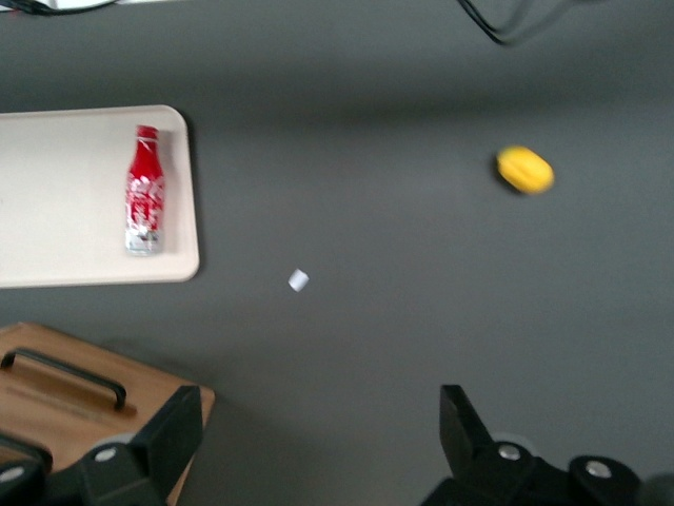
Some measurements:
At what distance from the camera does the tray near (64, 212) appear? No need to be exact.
0.64 meters.
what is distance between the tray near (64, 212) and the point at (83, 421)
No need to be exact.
0.33 meters.
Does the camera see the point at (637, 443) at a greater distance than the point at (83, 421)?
Yes.
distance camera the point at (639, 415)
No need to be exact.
0.68 meters.
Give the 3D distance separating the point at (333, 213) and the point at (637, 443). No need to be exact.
0.65 meters.
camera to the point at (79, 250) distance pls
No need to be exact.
0.64 meters.
